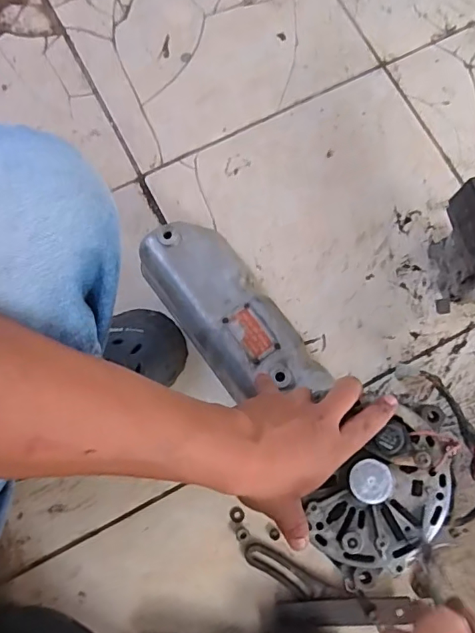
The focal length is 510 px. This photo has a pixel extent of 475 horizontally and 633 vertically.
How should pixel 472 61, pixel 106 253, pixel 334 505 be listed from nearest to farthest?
pixel 106 253
pixel 334 505
pixel 472 61

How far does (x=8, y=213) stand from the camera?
24.3cm

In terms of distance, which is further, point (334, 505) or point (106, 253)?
point (334, 505)

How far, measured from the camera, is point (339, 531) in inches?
16.27

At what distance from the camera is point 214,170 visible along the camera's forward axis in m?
0.743

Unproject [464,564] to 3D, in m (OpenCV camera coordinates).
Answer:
(0.280, 0.307, 0.630)

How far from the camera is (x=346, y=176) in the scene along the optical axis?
29.19 inches

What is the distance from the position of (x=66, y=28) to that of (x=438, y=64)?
1.877 ft

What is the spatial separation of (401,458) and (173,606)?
36.9cm

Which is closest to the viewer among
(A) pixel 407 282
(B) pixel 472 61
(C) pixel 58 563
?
(C) pixel 58 563

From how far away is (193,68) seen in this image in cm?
78.2

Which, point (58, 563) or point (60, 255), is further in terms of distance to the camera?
point (58, 563)

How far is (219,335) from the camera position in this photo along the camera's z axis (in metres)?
0.605

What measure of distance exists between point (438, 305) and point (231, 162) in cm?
35.1

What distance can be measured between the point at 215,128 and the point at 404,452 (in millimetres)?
541

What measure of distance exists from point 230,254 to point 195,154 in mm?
199

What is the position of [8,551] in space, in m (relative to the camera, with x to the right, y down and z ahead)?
(-0.279, 0.287, 0.621)

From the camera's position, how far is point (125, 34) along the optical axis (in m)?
0.802

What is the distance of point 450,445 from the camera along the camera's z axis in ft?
1.392

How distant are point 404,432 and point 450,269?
12.02 inches

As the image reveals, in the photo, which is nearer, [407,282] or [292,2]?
[407,282]

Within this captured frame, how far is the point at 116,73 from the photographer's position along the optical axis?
0.790 metres

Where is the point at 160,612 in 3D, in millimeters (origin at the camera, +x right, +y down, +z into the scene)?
(-92, 354, 607)
